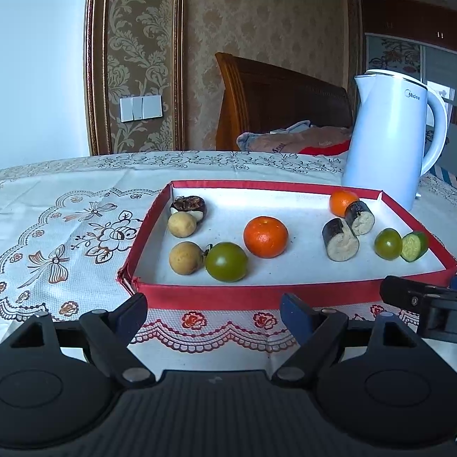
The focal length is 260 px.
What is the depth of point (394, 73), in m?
0.286
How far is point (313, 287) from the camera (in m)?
0.180
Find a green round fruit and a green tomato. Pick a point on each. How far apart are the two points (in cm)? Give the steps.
Green round fruit: pixel (387, 242), depth ≈ 23.8 cm
Green tomato: pixel (225, 261), depth ≈ 20.8 cm
Gap across the image ≈ 17.8 cm
Depth gap = 23.8 - 20.8 = 3.0 cm
Straight-line distance = √(gap across the image² + depth gap²) = √(17.8² + 3.0²) = 18.1 cm
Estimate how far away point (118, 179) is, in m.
0.452
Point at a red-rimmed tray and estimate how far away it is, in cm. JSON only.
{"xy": [303, 272], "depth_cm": 23.7}
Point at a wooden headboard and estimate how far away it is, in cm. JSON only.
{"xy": [264, 97], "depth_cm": 124.4}
